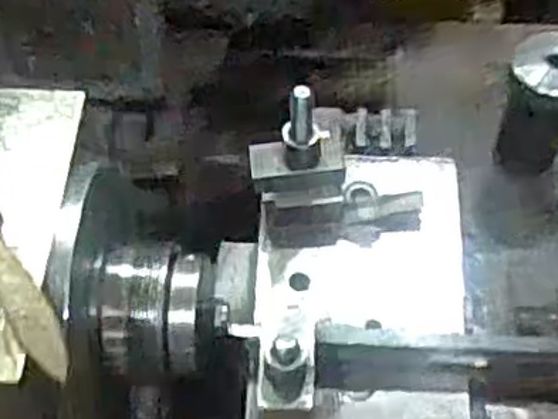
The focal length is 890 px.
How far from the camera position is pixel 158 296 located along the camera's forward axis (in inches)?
16.36

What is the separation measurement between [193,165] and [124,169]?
0.211ft

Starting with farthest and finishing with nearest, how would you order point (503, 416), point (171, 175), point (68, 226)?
point (171, 175) > point (503, 416) > point (68, 226)

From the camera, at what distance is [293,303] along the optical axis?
479mm

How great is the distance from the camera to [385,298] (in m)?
0.478

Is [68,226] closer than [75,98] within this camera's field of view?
Yes

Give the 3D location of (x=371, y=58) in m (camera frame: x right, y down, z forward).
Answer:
(0.084, -0.136, 0.842)

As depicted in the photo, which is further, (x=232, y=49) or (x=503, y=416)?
(x=232, y=49)

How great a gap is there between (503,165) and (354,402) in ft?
1.273

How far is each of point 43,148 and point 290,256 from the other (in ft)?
0.488

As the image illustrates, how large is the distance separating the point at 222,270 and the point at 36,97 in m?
0.177

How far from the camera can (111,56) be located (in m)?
0.608

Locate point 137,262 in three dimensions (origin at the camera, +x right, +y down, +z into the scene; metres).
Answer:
(-0.068, 0.026, 0.426)

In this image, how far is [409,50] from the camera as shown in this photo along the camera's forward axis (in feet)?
2.746

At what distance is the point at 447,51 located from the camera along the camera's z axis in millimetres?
821

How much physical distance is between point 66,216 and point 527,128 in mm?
496

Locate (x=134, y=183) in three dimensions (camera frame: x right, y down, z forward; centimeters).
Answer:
(-11.3, -1.9, 69.5)

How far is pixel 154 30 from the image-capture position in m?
0.621

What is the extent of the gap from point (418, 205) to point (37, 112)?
0.213 metres

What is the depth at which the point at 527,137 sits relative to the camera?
2.541ft

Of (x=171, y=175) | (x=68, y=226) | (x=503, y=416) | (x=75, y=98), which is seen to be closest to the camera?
(x=68, y=226)

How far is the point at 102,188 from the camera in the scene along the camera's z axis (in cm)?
67.5
